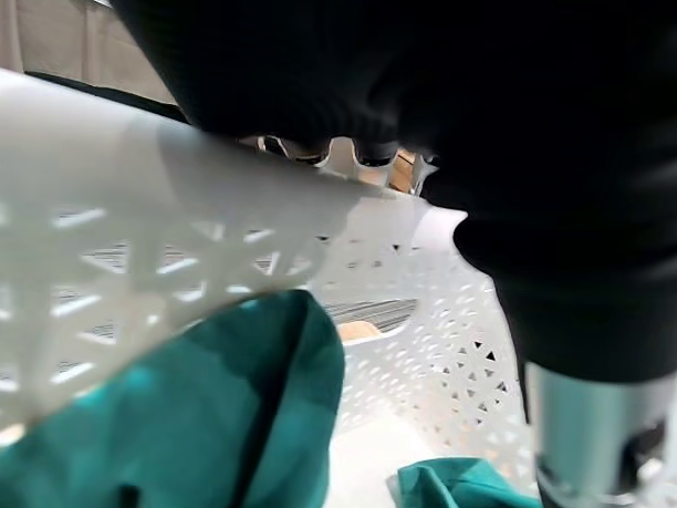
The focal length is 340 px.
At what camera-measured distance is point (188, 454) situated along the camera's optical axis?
83 mm

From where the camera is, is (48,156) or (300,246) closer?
(48,156)

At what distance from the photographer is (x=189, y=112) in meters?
0.068

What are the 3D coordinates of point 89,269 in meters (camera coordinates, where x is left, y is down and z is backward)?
(0.051, 0.003, -0.073)

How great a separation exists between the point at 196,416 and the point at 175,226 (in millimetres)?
46

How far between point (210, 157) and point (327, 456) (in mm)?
81

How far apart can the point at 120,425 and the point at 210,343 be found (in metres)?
0.025

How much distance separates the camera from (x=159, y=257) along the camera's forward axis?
0.244 ft

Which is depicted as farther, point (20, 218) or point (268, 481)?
point (268, 481)

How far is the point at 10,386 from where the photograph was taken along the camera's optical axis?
0.074 metres

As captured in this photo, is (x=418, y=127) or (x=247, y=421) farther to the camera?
(x=247, y=421)

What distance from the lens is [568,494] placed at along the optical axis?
0.060m

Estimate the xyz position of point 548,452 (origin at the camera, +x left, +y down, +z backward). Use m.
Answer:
(-0.039, 0.037, -0.062)

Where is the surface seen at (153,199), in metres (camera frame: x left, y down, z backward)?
(0.035, -0.010, -0.069)

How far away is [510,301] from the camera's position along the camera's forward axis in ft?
0.187

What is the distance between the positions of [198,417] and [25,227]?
0.053 m

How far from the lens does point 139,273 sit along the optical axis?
0.246ft

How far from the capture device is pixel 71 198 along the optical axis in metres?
0.065

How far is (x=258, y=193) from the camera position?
78 millimetres
